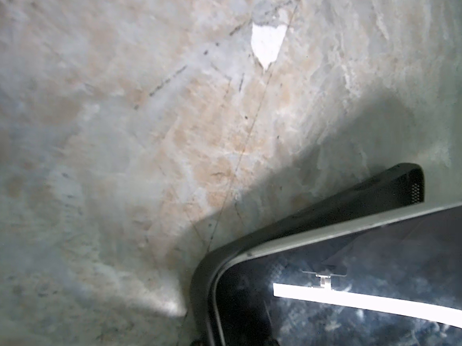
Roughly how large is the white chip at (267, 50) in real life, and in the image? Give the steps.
Real span ≈ 1.6 cm
Edges: (266, 69), (269, 26)
Span in pixels = √((269 − 266)² + (69 − 26)²) = 43 px
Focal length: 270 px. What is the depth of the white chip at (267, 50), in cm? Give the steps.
Depth = focal length × real span ÷ span in pixels = 270 × 1.6 ÷ 43 = 10.0 cm
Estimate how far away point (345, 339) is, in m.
0.100
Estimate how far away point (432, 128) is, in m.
0.188
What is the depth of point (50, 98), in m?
0.071
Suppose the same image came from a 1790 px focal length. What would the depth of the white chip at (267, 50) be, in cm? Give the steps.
Depth = focal length × real span ÷ span in pixels = 1790 × 1.6 ÷ 43 = 66.6 cm
